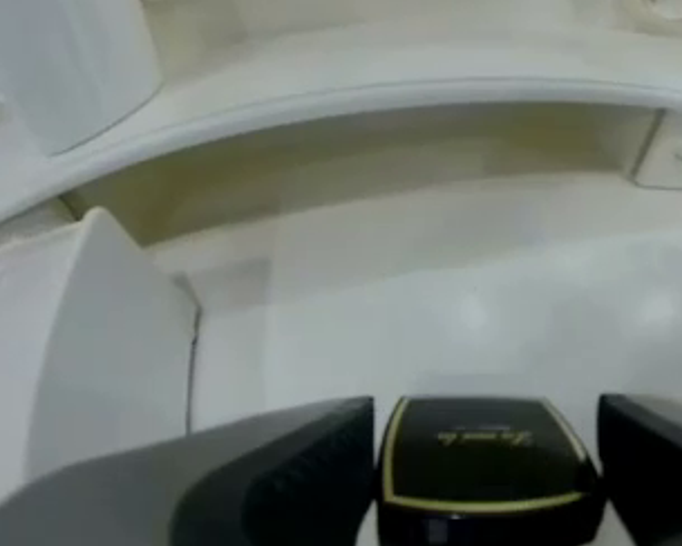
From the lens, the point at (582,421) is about 4.8 in away.
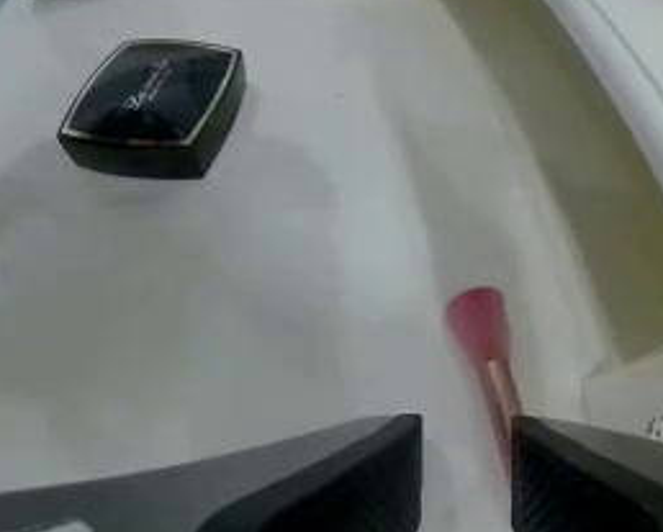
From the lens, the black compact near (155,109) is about 6.0 in away.
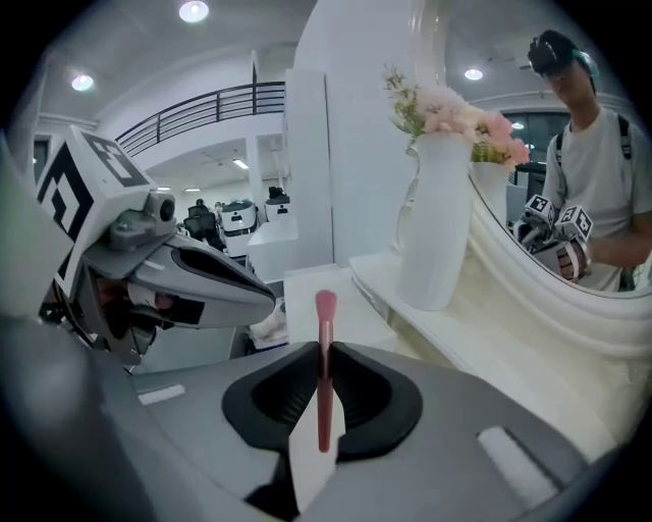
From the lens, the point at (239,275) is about 4.7 in away.
